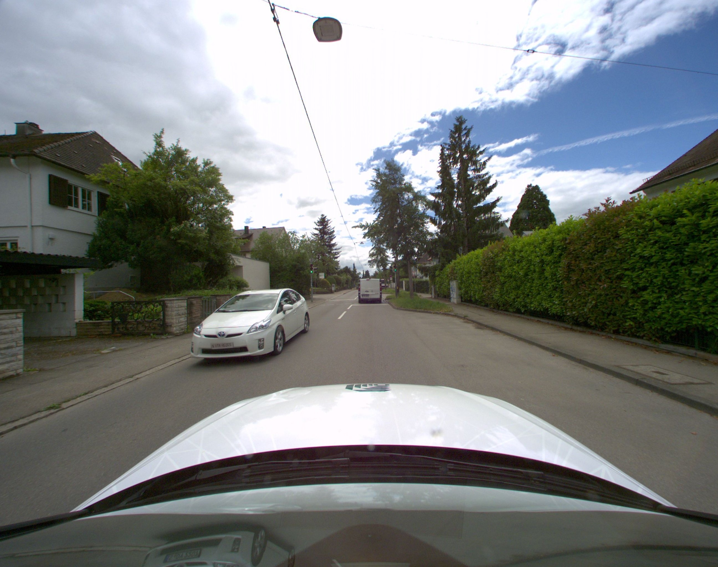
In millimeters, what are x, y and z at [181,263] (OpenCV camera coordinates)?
(-9787, -962, 14363)

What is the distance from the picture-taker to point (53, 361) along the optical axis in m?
5.67

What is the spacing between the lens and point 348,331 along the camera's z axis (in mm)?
8649

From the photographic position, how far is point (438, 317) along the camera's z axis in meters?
11.2

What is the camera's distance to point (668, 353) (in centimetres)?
493

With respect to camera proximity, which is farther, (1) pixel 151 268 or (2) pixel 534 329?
(1) pixel 151 268

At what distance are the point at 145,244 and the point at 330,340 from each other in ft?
36.0

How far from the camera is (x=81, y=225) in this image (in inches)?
525

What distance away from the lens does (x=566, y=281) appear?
293 inches

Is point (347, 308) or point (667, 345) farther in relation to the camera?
point (347, 308)

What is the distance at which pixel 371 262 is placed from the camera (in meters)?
43.5

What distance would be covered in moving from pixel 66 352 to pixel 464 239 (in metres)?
22.0

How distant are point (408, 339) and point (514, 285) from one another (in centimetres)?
549

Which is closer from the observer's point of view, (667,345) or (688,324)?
(688,324)

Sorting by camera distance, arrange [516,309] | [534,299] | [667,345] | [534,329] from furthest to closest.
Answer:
[516,309] > [534,299] > [534,329] > [667,345]

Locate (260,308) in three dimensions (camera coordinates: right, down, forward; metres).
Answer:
(-2.66, 0.66, 6.90)

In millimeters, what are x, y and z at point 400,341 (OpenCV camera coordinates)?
(957, 1550, 7114)

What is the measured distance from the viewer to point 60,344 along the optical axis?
23.7 feet

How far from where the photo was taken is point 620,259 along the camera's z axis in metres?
5.89

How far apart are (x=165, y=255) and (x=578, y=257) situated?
16049mm

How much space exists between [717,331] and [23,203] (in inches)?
888

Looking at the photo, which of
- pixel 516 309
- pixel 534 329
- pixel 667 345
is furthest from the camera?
pixel 516 309

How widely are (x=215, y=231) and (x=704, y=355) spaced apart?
1693 centimetres
